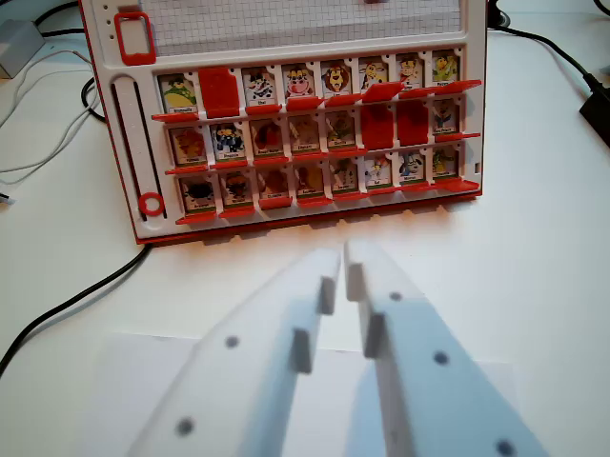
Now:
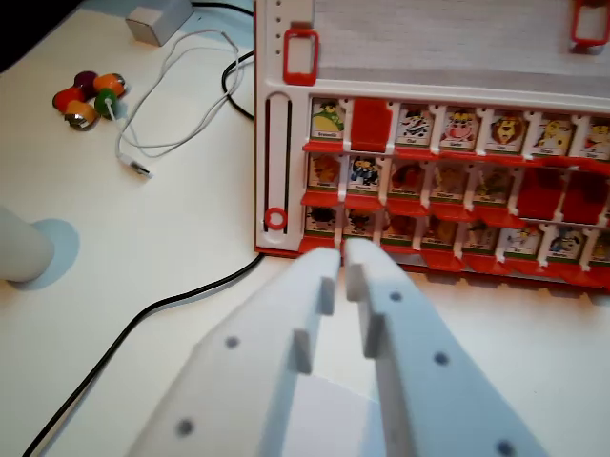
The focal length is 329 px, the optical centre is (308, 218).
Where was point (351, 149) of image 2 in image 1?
[207, 118]
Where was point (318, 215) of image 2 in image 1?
[196, 192]
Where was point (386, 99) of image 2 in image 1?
[226, 66]
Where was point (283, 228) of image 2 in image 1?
[162, 212]
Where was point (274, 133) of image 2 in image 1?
[127, 116]
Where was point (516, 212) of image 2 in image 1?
[363, 147]
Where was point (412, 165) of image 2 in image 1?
[268, 124]
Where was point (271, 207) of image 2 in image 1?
[143, 193]
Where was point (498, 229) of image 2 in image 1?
[355, 167]
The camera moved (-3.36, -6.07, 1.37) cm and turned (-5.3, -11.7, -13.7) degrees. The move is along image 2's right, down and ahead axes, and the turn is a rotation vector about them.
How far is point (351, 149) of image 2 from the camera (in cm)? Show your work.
Same point in image 1: (207, 118)
Lens distortion: small
With the camera's turn undone = (207, 118) rotated by (5.3, 11.7, 13.7) degrees = (304, 74)
Shift in y = 74 - 149 = -75 px
Pixels from centre = 74 - 218 = -144 px
Depth = (focal length · move down - pixels from centre · move ahead) / shift = (329 · (-6.07) - (-144) · 1.37) / (-75) = (-1997.03 - (-197.28)) / (-75) = -1799.75 / (-75) = 24.0 cm
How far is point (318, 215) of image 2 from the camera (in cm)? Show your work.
Same point in image 1: (196, 192)
Lens distortion: small
With the camera's turn undone = (196, 192) rotated by (5.3, 11.7, 13.7) degrees = (278, 146)
Shift in y = 146 - 215 = -69 px
Pixels from centre = 146 - 218 = -72 px
Depth = (focal length · move down - pixels from centre · move ahead) / shift = (329 · (-6.07) - (-72) · 1.37) / (-69) = (-1997.03 - (-98.64)) / (-69) = -1898.39 / (-69) = 27.5 cm
